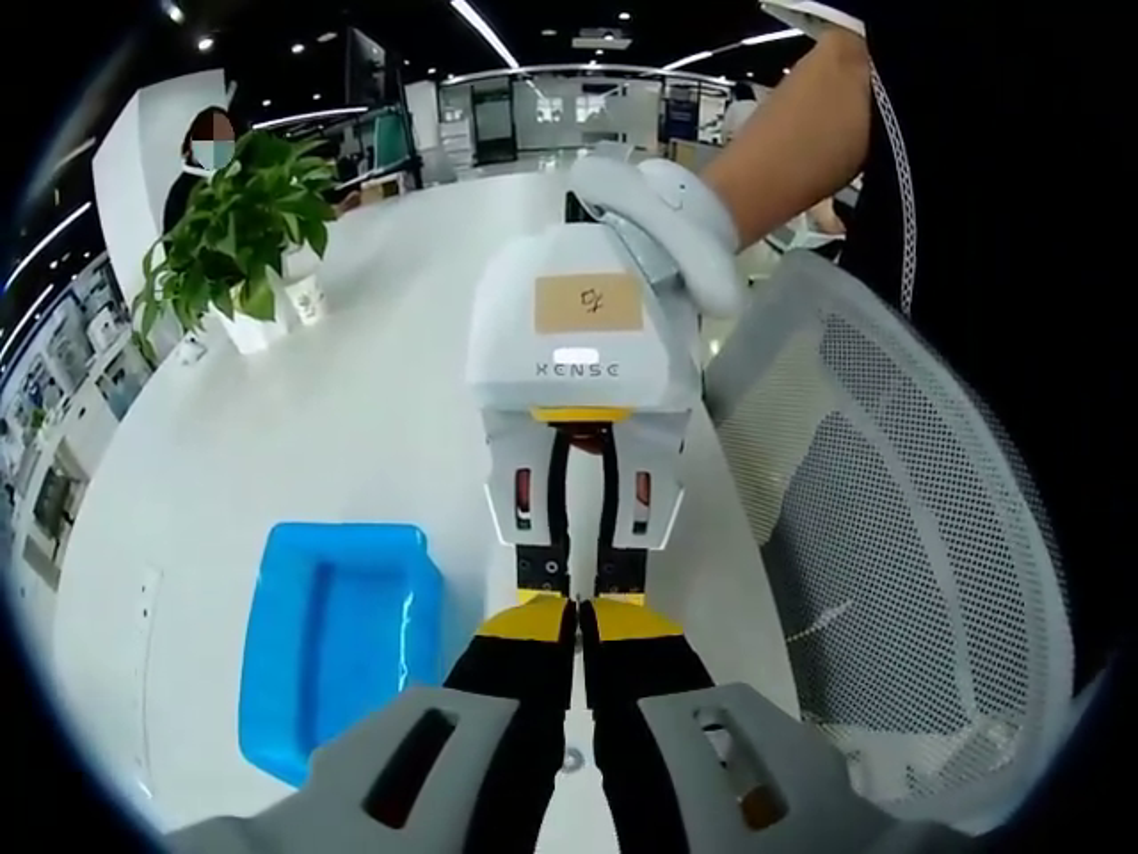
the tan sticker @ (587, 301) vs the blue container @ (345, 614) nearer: The tan sticker.
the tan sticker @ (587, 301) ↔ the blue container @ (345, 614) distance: 25 centimetres.
